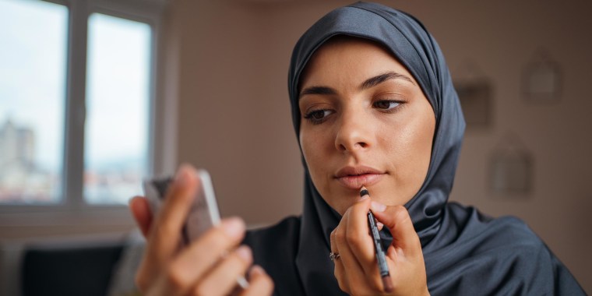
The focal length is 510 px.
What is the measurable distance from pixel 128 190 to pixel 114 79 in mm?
883

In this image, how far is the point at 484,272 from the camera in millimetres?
939

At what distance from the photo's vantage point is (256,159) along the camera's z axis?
4.95 m

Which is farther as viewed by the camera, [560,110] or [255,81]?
[255,81]

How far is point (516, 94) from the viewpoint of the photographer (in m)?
3.65

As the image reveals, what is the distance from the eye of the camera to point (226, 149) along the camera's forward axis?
15.5 ft

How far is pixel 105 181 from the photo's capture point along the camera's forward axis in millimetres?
4016

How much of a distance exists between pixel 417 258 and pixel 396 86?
29cm

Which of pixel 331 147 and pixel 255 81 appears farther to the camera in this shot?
pixel 255 81

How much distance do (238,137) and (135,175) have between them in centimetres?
105

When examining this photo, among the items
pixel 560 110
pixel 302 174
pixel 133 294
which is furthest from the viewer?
pixel 302 174

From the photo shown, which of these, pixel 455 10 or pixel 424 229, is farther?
pixel 455 10

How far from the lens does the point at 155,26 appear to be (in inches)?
171

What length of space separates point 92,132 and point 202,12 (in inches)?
55.4

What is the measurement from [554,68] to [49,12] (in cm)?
356

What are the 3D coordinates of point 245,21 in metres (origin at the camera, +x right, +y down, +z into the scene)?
(-0.47, -1.18, 4.79)

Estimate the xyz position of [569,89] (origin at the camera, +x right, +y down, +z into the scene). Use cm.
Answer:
(184, -40, 345)

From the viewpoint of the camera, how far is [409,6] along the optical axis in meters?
4.07

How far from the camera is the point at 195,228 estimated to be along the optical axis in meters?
0.52

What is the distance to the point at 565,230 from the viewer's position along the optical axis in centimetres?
344

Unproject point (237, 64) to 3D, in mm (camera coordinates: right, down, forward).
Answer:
(-545, -775, 4750)

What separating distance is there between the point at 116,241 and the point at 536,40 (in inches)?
124

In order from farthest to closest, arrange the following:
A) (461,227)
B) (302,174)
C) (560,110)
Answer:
(302,174), (560,110), (461,227)
